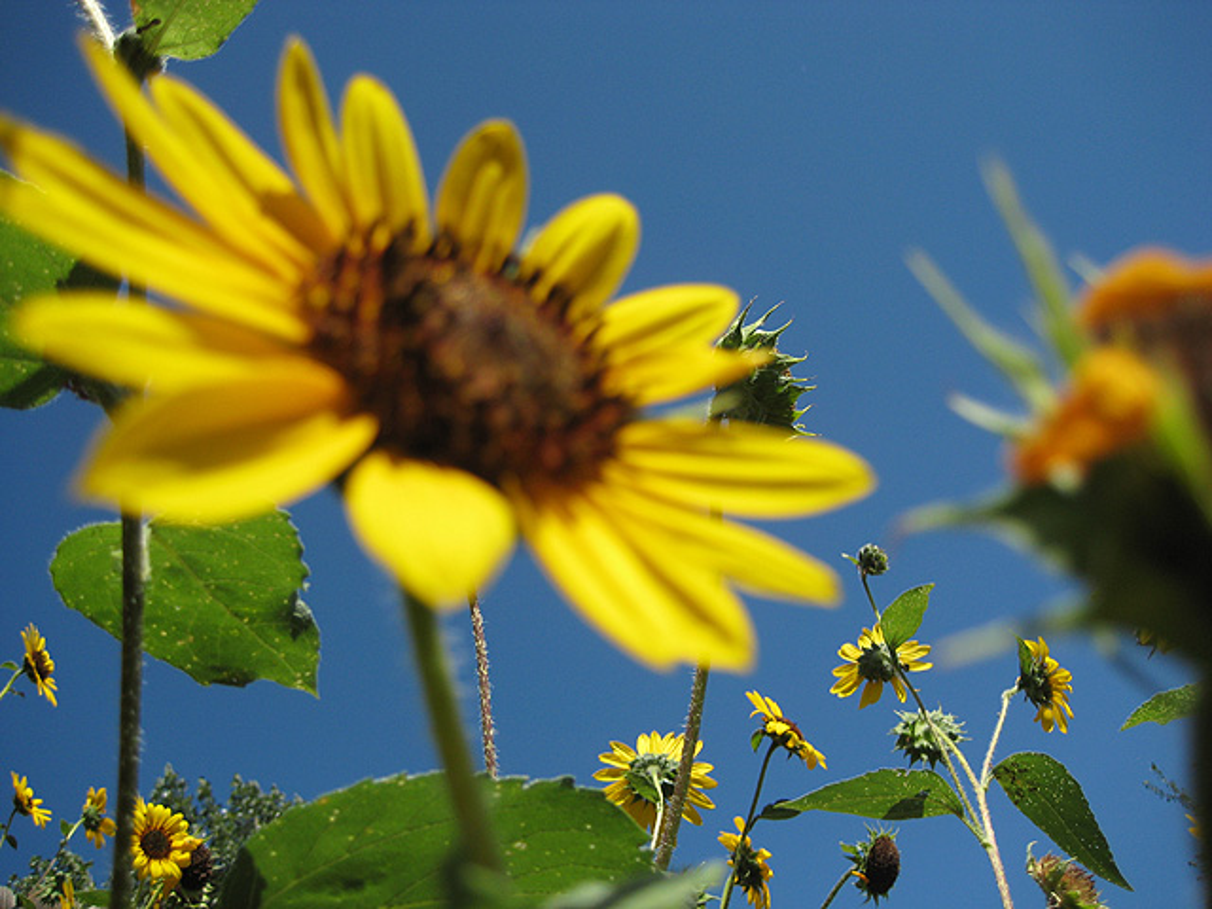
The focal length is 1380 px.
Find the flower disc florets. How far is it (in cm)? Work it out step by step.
Position in the image: (463, 364)
Opposite edges: (319, 277), (610, 455)
Size in the image = sqrt((610 - 319)**2 + (455 - 277)**2) = 341 px
Physical size ~ 3.7 cm
Distance = focal length * physical size / size in the image = 1380 * 3.7 / 341 = 15.0 cm
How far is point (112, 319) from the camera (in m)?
0.12
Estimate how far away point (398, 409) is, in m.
0.14
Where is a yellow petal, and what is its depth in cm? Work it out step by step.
Position in the image: (228, 447)
Opposite edges: (80, 481), (372, 417)
Size in the image = sqrt((372 - 80)**2 + (481 - 417)**2) = 299 px
Physical size ~ 2.6 cm
Distance = focal length * physical size / size in the image = 1380 * 2.6 / 299 = 12.0 cm
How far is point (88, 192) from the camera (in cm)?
12.9
